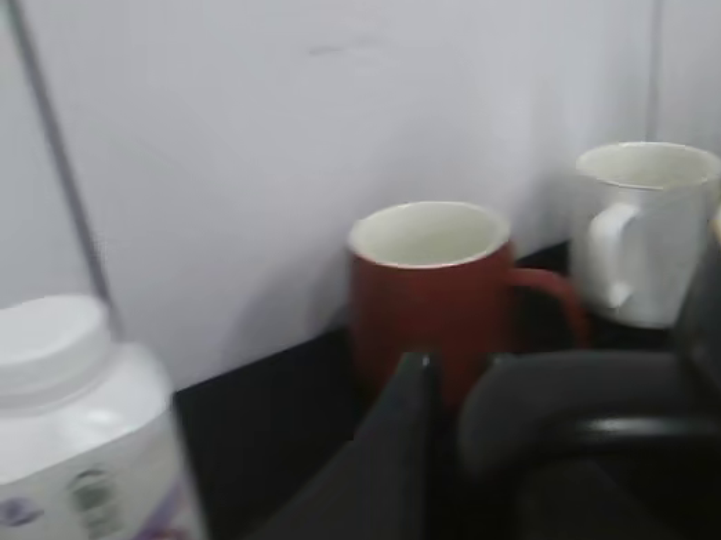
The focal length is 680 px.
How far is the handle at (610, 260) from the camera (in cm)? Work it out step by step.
Physical size ≈ 5.8 cm
Edge pixels: (607, 305), (614, 205)
Apparent size = √((614 - 607)² + (305 - 205)²) = 100 px
Depth = focal length × physical size / apparent size = 680 × 5.8 / 100 = 39.4 cm
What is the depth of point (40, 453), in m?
0.195
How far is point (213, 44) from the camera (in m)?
0.336
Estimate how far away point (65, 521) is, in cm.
19.9
